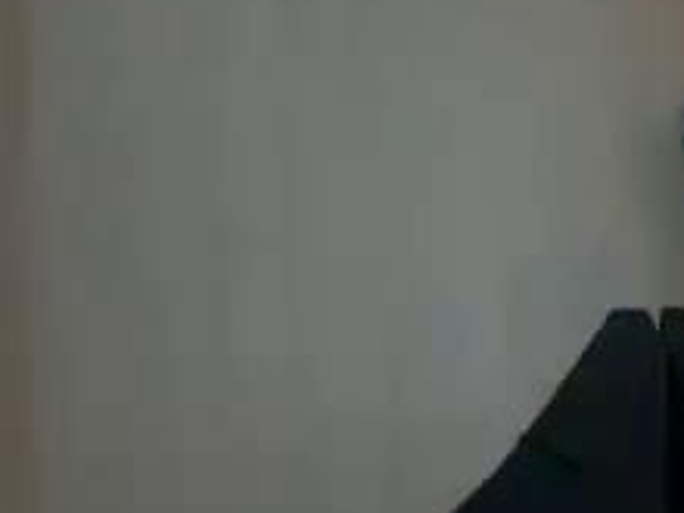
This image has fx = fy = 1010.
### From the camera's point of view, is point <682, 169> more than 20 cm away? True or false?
False

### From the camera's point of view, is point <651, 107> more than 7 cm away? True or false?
True

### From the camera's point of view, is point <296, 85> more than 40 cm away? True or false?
False

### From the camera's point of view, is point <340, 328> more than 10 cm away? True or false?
True

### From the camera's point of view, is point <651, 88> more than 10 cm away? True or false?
True

